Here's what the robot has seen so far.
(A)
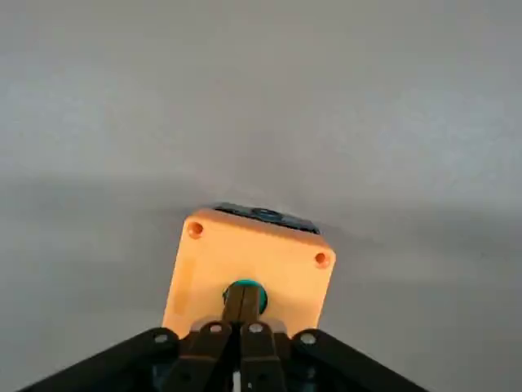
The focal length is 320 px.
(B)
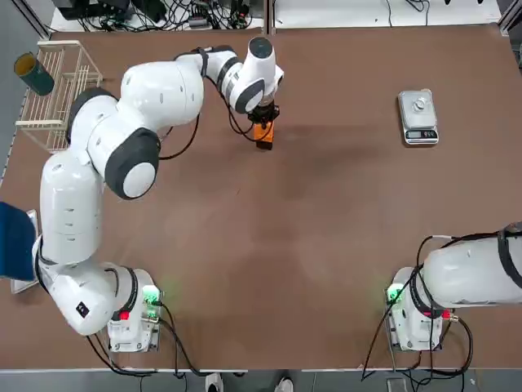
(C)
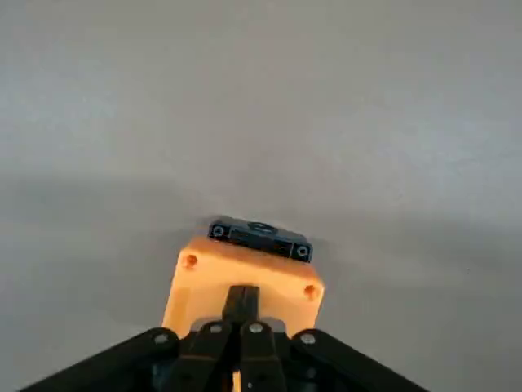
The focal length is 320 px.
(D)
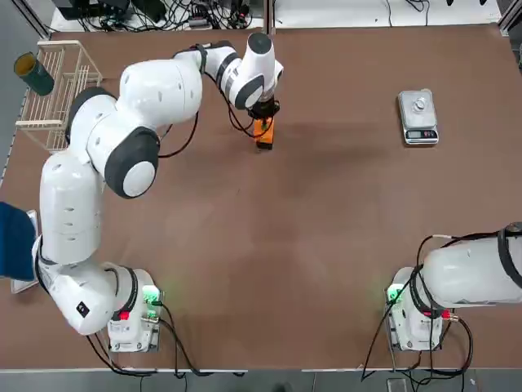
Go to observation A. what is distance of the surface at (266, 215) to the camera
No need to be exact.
I'd estimate 214 mm.
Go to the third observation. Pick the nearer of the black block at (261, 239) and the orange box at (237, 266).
The orange box sits closer.
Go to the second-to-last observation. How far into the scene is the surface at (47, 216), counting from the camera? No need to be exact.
The camera is 234 mm from the surface at (47, 216).
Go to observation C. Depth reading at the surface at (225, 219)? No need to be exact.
Estimated at 229 mm.
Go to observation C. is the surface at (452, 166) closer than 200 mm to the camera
no
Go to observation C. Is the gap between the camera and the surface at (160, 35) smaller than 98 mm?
no
